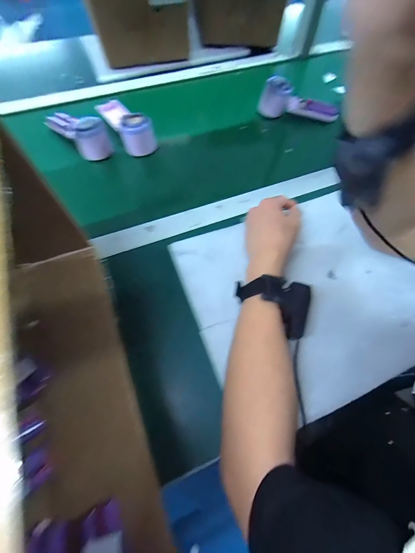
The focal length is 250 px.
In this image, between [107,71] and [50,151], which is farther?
[107,71]

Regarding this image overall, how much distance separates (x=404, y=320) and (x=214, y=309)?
251 millimetres

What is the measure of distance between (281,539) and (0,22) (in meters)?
2.188

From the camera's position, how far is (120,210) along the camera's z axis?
1.859 ft

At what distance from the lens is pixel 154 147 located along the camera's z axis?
48.1 cm

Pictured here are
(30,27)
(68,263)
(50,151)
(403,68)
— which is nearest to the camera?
(403,68)

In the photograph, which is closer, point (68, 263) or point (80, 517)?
point (80, 517)

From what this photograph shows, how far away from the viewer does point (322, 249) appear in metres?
0.387

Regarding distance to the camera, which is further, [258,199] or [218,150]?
[218,150]

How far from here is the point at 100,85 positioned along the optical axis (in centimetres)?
61.1

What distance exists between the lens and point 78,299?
36.4cm

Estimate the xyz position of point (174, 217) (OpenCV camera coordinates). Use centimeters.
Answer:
(-5.6, -10.1, 42.4)

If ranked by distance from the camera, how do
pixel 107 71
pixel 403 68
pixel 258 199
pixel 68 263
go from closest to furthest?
pixel 403 68, pixel 68 263, pixel 258 199, pixel 107 71

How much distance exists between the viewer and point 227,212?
1.411ft

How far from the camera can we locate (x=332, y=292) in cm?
34.5

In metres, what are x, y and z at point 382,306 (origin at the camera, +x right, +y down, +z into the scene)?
(0.237, 0.041, 0.334)

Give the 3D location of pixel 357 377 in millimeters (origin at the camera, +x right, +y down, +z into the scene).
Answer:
(180, 122, 297)

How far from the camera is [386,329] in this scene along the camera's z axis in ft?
1.035

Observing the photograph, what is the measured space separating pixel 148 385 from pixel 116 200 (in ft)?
1.355

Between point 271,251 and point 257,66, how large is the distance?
623 mm

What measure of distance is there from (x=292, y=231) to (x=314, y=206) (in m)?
0.124

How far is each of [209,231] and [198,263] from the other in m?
0.063

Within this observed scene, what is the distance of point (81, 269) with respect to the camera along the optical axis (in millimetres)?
377
